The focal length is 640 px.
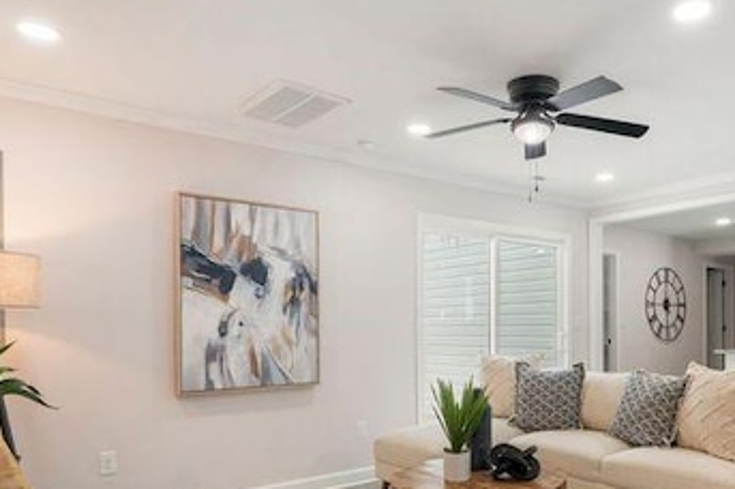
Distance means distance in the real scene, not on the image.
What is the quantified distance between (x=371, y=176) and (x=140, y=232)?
5.63 feet

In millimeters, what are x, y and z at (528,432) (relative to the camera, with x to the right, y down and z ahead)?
(1061, 1237, 3985)

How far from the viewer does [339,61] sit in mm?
3348

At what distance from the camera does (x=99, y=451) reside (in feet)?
12.6

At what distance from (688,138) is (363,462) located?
3.30 meters

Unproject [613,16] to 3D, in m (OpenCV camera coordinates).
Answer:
(1.03, -0.94, 2.65)

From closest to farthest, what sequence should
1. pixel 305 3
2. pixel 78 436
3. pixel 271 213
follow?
1. pixel 305 3
2. pixel 78 436
3. pixel 271 213

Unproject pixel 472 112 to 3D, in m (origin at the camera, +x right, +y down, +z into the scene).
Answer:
(0.66, -0.79, 3.99)

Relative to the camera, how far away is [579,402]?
398cm

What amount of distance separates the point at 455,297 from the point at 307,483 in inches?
78.4

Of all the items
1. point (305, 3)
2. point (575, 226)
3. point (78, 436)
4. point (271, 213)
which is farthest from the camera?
point (575, 226)

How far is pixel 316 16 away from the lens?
2900mm

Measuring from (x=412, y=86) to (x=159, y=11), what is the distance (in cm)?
126

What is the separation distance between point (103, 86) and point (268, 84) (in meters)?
0.90

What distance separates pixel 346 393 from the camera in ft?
15.4

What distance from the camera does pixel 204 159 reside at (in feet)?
14.4

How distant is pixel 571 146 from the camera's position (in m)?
4.57

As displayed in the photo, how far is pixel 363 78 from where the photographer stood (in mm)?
3536

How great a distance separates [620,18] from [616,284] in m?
5.33

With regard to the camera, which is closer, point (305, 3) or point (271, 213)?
point (305, 3)

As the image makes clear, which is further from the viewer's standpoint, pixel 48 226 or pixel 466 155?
pixel 466 155

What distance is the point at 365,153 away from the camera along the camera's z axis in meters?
4.92

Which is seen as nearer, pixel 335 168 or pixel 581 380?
pixel 581 380
